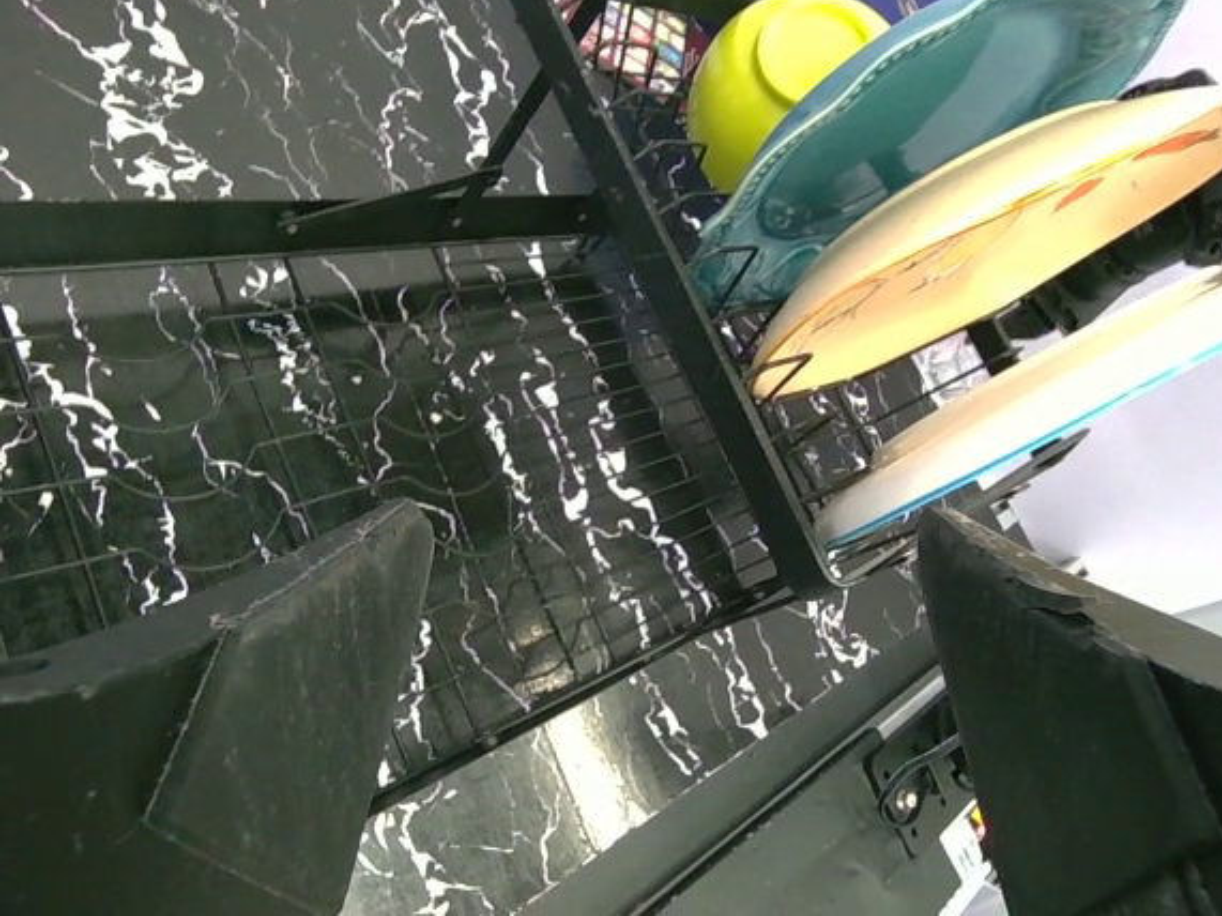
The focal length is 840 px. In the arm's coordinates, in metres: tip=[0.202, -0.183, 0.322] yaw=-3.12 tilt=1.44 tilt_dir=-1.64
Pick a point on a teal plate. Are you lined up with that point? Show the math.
Teal plate: pixel (1054, 37)
Spot straight below the gripper: (276, 752)
Offset right in the picture ~ 0.137 m
Offset up in the picture ~ 0.212 m
Picture right, in the arm's axes = (cos(yaw), sin(yaw)) = (cos(-3.12), sin(-3.12)) = (-1.000, -0.022)
Picture up, in the arm's axes = (-sin(yaw), cos(yaw)) = (0.022, -1.000)
Move = offset right * picture right + offset up * picture up = 0.137 * (-1.000, -0.022) + 0.212 * (0.022, -1.000) = (-0.132, -0.215) m
Target = tip + move = (0.202, -0.183) + (-0.132, -0.215) = (0.070, -0.398) m
Distance to move = sqrt((-0.132)**2 + (-0.215)**2) = 0.252 m
Lined up (within 0.02 m)? 0.252 >= 0.02, so no
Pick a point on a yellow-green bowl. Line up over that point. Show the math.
Yellow-green bowl: pixel (792, 37)
Spot straight below the gripper: (276, 752)
Offset right in the picture ~ 0.084 m
Offset up in the picture ~ 0.259 m
Picture right, in the arm's axes = (cos(yaw), sin(yaw)) = (cos(-3.12), sin(-3.12)) = (-1.000, -0.022)
Picture up, in the arm's axes = (-sin(yaw), cos(yaw)) = (0.022, -1.000)
Move = offset right * picture right + offset up * picture up = 0.084 * (-1.000, -0.022) + 0.259 * (0.022, -1.000) = (-0.078, -0.261) m
Target = tip + move = (0.202, -0.183) + (-0.078, -0.261) = (0.124, -0.444) m
Distance to move = sqrt((-0.078)**2 + (-0.261)**2) = 0.272 m
Lined up already (within 0.02 m)? 0.272 >= 0.02, so no
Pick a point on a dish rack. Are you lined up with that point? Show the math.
Dish rack: pixel (230, 375)
Spot straight below the gripper: (276, 752)
Offset right in the picture ~ -0.067 m
Offset up in the picture ~ 0.176 m
Picture right, in the arm's axes = (cos(yaw), sin(yaw)) = (cos(-3.12), sin(-3.12)) = (-1.000, -0.022)
Picture up, in the arm's axes = (-sin(yaw), cos(yaw)) = (0.022, -1.000)
Move = offset right * picture right + offset up * picture up = -0.067 * (-1.000, -0.022) + 0.176 * (0.022, -1.000) = (0.071, -0.175) m
Target = tip + move = (0.202, -0.183) + (0.071, -0.175) = (0.273, -0.358) m
Distance to move = sqrt(0.071**2 + (-0.175)**2) = 0.189 m
Lined up (within 0.02 m)? 0.189 >= 0.02, so no
